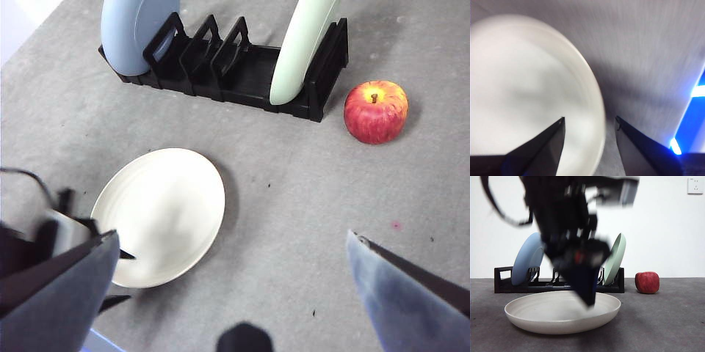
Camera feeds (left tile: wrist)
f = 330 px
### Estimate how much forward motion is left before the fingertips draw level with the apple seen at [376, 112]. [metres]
0.260 m.

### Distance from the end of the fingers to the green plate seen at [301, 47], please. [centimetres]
27.1 cm.

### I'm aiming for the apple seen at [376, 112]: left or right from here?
Right.

